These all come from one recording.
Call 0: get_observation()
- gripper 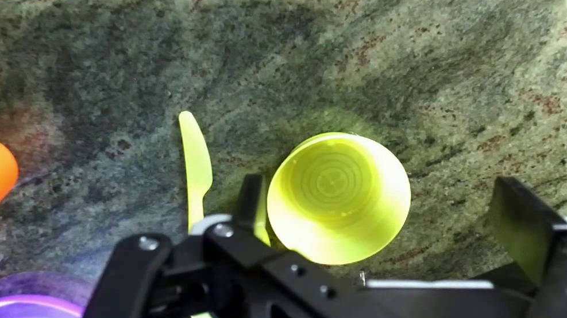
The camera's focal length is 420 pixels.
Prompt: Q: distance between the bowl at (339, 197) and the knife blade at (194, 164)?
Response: Around 13.7 cm, point to point.

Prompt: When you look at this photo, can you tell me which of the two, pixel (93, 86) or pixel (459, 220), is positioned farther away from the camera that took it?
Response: Probably pixel (459, 220).

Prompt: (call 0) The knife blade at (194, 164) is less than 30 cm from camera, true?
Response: no

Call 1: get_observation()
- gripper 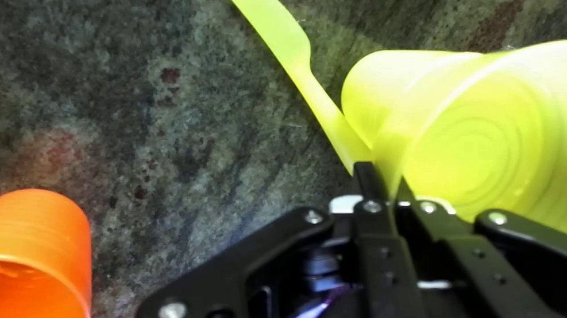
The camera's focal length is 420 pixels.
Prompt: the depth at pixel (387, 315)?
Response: Around 7.6 cm.

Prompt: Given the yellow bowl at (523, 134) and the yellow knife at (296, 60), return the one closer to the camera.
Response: Pretty sure it's the yellow bowl.

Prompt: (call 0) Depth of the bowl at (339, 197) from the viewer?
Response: About 39.7 cm.

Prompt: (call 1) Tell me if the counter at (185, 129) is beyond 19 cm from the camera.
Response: yes

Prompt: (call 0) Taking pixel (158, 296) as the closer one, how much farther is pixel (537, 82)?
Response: Depth difference is 27.2 cm.

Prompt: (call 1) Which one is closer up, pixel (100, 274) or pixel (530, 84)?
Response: Pixel (530, 84) is the nearer one.

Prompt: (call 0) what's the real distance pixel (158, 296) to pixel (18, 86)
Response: Straight line: 33.4 cm.

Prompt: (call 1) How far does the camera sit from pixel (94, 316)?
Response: That's 28.6 cm.

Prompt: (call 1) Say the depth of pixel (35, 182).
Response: Its depth is about 24.3 cm.

